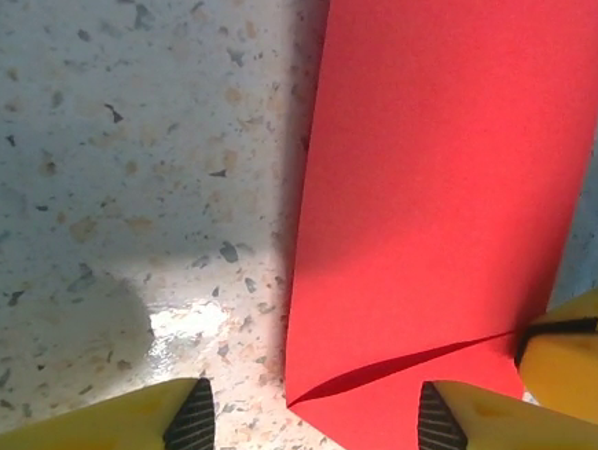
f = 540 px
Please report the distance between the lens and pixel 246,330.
Approximately 113 millimeters.

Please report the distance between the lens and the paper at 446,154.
Approximately 124 millimeters.

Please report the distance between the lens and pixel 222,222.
Approximately 101 millimeters.

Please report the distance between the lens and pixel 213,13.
Approximately 87 millimeters.

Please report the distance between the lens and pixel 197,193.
Approximately 96 millimeters.

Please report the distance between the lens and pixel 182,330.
Approximately 104 millimeters.

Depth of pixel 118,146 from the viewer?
Approximately 85 millimeters.

